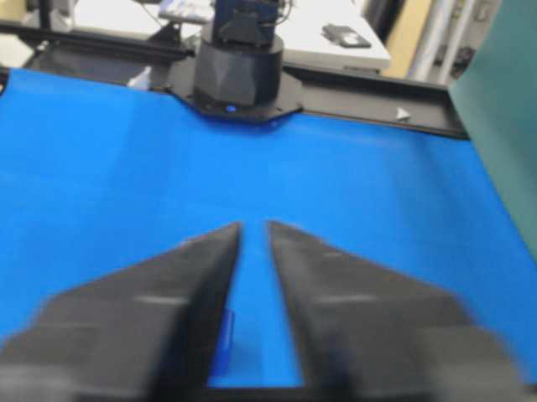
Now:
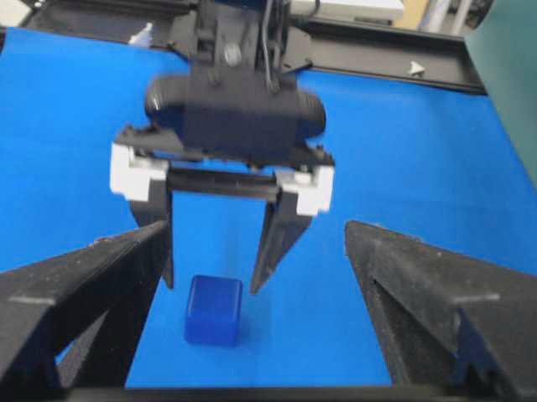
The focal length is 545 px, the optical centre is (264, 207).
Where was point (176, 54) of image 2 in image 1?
[174, 96]
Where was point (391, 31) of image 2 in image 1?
[379, 79]
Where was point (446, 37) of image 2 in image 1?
[433, 86]
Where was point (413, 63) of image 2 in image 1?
[399, 109]
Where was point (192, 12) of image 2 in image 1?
[189, 58]
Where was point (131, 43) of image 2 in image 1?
[130, 85]
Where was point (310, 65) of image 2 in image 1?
[301, 109]
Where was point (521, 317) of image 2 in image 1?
on the gripper
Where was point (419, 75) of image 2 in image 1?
[406, 121]
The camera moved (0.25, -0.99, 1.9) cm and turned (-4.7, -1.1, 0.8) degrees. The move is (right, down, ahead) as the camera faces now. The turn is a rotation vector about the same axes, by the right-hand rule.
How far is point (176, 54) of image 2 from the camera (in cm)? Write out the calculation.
Same point in image 1: (174, 96)
Lens distortion: small
With the camera's turn undone = (174, 96) rotated by (4.7, 1.1, -0.8) degrees = (181, 50)
Parallax in x = 181 - 176 = 5 px, too small to triangulate
Depth by eye ≈ 74.0 cm
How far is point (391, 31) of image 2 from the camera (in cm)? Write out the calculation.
Same point in image 1: (379, 79)
Lens distortion: small
With the camera's turn undone = (379, 79) rotated by (4.7, 1.1, -0.8) degrees = (391, 28)
Parallax in y = 28 - 31 = -3 px, too small to triangulate
Depth by eye ≈ 87.7 cm
